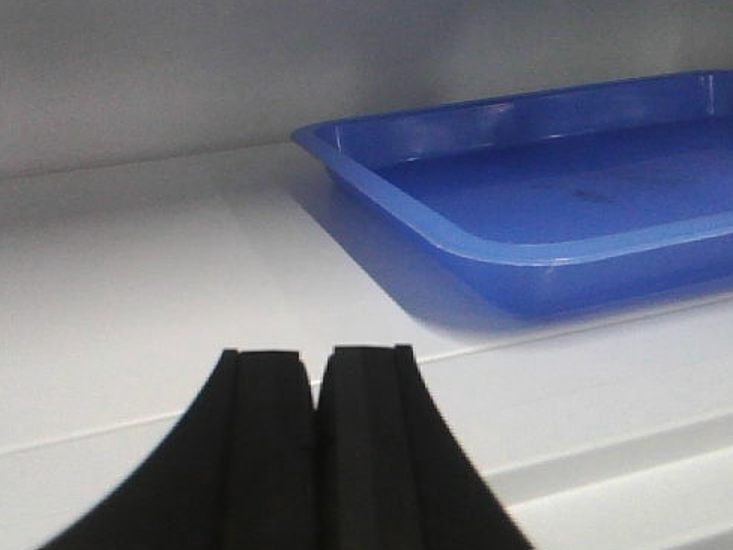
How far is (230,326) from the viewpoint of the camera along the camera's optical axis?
0.285 metres

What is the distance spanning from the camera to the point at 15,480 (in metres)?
0.207

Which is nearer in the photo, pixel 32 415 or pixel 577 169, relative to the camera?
pixel 32 415

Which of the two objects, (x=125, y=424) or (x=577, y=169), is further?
(x=577, y=169)

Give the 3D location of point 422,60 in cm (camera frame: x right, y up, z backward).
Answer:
(4.5, 17.0, -58.0)

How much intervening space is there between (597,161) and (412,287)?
8.03 inches

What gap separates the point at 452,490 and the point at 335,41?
19.98 inches

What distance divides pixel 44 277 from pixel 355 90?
0.993 ft

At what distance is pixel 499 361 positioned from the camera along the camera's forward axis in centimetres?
25.0

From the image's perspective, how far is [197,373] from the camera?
0.255 metres

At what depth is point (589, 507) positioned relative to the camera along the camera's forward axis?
188mm

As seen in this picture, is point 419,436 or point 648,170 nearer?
point 419,436

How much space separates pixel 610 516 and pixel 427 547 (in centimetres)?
12.4

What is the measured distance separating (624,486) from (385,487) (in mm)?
129

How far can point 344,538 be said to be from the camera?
3.03 inches

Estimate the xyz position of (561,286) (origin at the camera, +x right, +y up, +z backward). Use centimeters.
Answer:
(6.6, -0.3, -26.0)

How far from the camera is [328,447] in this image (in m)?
0.091

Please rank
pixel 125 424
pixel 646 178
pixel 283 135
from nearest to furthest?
pixel 125 424 < pixel 646 178 < pixel 283 135

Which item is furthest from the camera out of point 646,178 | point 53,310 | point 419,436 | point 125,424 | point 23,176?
point 23,176

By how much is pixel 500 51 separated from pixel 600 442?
0.454 meters

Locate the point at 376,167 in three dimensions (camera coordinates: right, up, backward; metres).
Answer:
(0.006, 0.068, -0.463)

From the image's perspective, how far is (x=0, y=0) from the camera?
462 mm

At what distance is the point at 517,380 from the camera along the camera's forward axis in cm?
23.9
